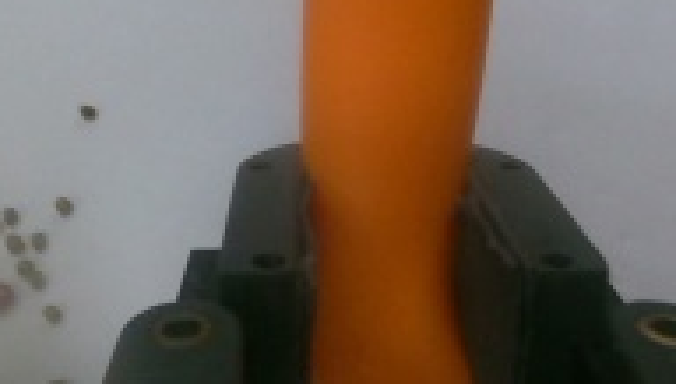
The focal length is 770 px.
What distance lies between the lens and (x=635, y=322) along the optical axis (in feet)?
0.235

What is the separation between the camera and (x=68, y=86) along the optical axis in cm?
24.3

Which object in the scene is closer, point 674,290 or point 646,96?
point 674,290

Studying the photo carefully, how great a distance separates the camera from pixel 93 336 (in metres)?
0.191

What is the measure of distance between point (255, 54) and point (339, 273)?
0.527ft

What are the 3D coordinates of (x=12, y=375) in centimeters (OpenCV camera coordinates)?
(-8.1, 4.5, 18.7)

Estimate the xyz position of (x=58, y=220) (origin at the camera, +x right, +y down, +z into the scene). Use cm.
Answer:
(-7.9, 0.8, 21.3)

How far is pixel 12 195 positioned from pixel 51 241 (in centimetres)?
2.3

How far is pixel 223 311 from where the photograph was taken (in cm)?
7.3

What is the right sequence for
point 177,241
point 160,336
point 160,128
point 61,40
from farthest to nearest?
1. point 61,40
2. point 160,128
3. point 177,241
4. point 160,336

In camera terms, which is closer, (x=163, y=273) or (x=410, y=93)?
(x=410, y=93)

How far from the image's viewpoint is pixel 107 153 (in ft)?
0.737

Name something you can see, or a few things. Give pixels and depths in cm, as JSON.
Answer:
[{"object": "orange handle", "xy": [403, 8], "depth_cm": 8.2}]

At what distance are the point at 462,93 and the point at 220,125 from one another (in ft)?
0.489

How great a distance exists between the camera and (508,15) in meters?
0.238

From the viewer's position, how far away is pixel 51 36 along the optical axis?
0.258m

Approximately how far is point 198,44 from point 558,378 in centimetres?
19.4

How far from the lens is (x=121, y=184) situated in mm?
218
